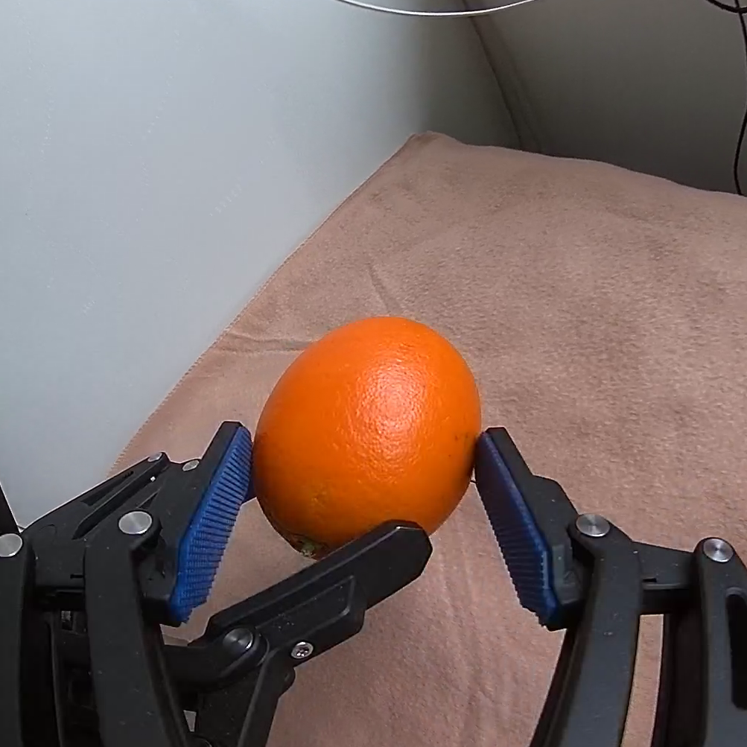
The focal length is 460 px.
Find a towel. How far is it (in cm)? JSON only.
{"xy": [652, 307], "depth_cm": 19.0}
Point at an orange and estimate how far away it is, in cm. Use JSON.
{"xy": [365, 428], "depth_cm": 10.2}
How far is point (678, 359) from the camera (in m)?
0.170
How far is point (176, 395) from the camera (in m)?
0.318
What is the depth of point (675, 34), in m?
0.235
